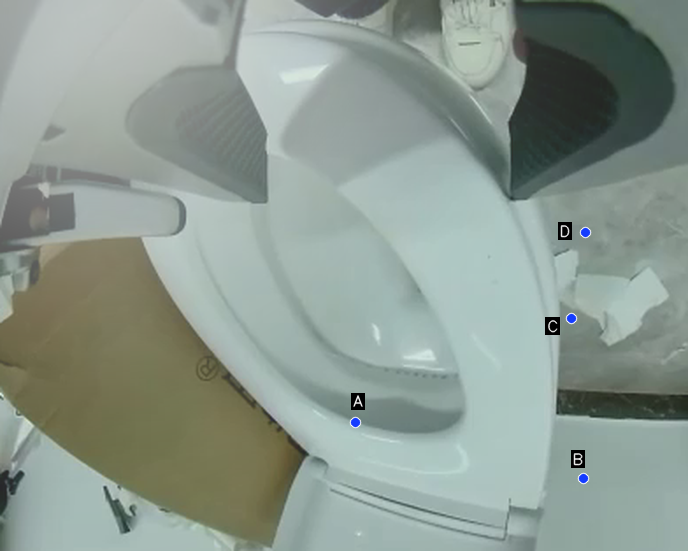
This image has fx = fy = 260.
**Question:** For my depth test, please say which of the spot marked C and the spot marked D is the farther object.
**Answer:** The spot marked C

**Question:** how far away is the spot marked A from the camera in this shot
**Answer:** 11.7 in

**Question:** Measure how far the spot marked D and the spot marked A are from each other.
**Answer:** 21.5 in

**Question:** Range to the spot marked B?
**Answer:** 14.3 in

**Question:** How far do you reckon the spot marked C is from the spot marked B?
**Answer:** 16.2 in

